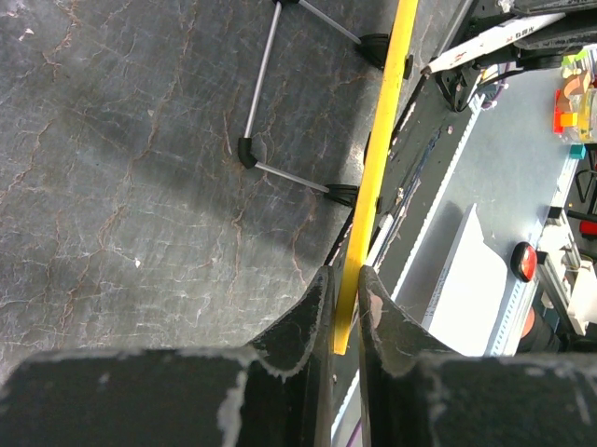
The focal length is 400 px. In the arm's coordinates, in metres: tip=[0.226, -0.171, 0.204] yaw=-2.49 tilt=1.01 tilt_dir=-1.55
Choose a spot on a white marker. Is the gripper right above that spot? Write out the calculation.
White marker: at (517, 28)
Spot straight below the gripper: (158, 225)
Gap right in the image ≈ 0.099 m
Gap up in the image ≈ 0.107 m
Image right, in the arm's axes = (cos(yaw), sin(yaw)) = (cos(-2.49), sin(-2.49)) = (-0.795, -0.606)
Image up, in the arm's axes = (-sin(yaw), cos(yaw)) = (0.606, -0.795)
Move = gap right × image right + gap up × image up = 0.099 × (-0.795, -0.606) + 0.107 × (0.606, -0.795) = (-0.014, -0.145) m
Target = tip + move = (0.226, -0.171) + (-0.014, -0.145) = (0.212, -0.316) m
Length of the move = √((-0.014)² + (-0.145)²) = 0.146 m
Lined up (within 0.02 m)? 0.146 ≥ 0.02, so no
